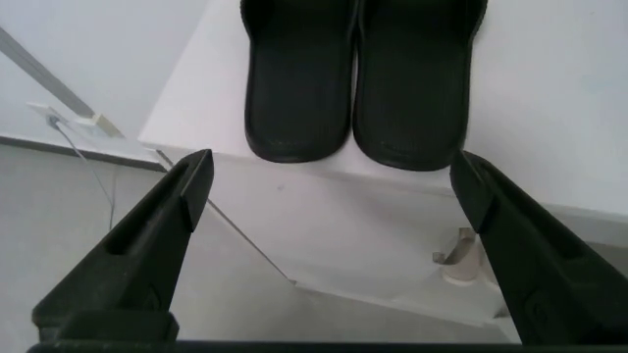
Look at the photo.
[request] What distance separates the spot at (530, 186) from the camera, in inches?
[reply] 9.3in.
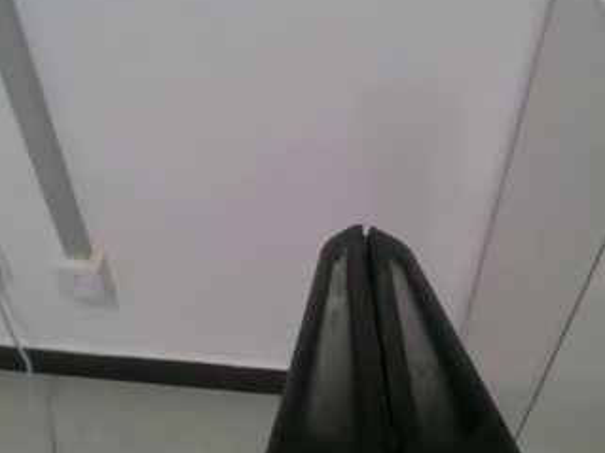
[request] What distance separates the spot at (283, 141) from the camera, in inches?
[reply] 26.7in.
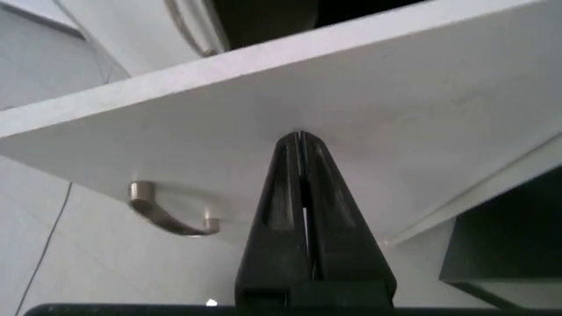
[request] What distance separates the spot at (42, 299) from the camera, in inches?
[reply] 37.8in.
